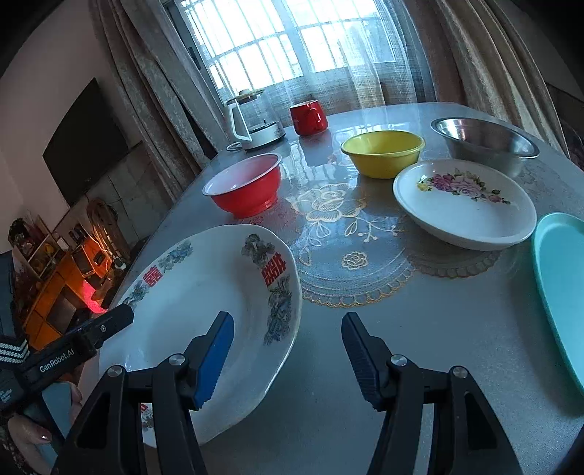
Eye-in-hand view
Depth reading at the white flowered plate located at (464, 205)? (in centimetres)
If it isn't there, say "unknown". 17.1
Is a red mug visible? Reply YES or NO. YES.
Check whether the camera can see a red bowl. Reply YES or NO. YES.
